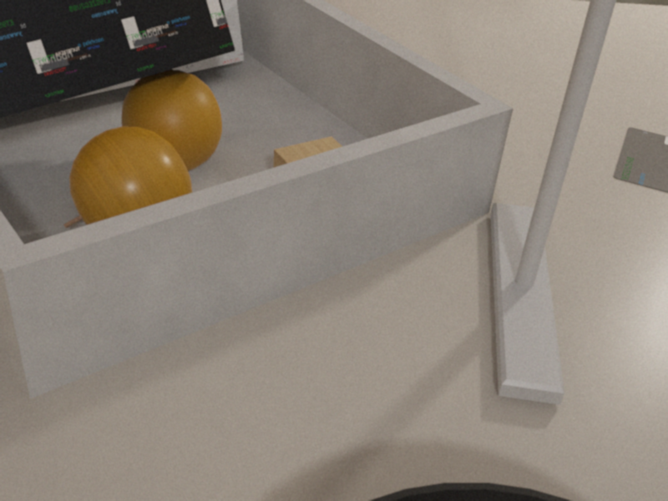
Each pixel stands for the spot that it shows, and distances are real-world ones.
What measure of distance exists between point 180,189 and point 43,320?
0.371 ft

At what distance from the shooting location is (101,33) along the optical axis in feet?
1.465

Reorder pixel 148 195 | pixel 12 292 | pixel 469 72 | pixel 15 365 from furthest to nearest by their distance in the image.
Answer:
pixel 469 72, pixel 148 195, pixel 15 365, pixel 12 292

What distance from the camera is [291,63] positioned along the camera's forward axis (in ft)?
2.099

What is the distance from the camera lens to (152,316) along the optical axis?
1.299ft

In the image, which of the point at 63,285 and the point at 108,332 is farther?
the point at 108,332

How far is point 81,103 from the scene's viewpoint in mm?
598

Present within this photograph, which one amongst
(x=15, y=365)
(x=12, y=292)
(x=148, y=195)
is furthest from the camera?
(x=148, y=195)

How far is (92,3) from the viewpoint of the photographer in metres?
0.442

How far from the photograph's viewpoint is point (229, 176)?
0.535m

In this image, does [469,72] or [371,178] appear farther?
[469,72]

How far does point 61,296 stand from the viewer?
0.356m

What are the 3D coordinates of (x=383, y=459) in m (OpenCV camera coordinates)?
(0.022, 0.093, 0.364)

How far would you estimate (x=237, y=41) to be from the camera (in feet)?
2.098

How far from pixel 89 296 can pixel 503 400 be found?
201mm

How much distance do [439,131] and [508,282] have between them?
0.092 m

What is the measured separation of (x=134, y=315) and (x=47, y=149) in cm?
20.9

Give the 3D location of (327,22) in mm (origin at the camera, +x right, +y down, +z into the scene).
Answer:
(-4, -163, 584)

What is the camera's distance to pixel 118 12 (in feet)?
1.478

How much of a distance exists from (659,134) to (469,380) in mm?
330

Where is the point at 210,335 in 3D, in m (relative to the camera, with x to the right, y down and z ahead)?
(-0.064, 0.043, 0.419)

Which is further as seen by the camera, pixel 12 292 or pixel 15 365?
pixel 15 365

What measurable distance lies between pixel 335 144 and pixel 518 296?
0.145 metres
